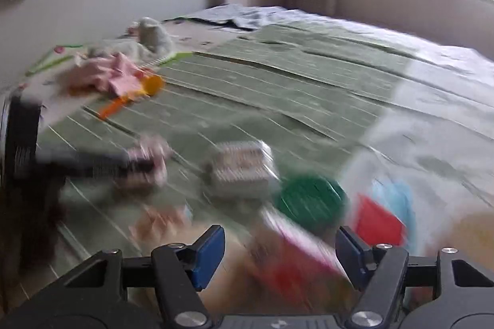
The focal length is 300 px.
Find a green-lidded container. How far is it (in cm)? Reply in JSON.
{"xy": [313, 200], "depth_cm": 25.1}
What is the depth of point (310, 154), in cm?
42.0
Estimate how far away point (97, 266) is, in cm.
7.2
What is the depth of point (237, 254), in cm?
24.5
